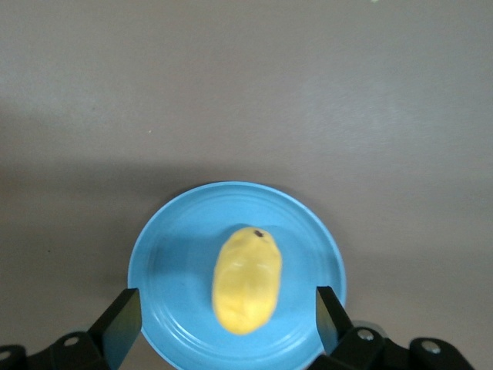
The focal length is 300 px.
Is the yellow potato more than 6.6 cm wide? Answer: No
how far and which way, in camera directions (left/right, up/down, forward/back), is the yellow potato at (247, 271) from the light-blue plate at (179, 244)? Answer: 6.6 cm right, 0.9 cm down, 5.9 cm back
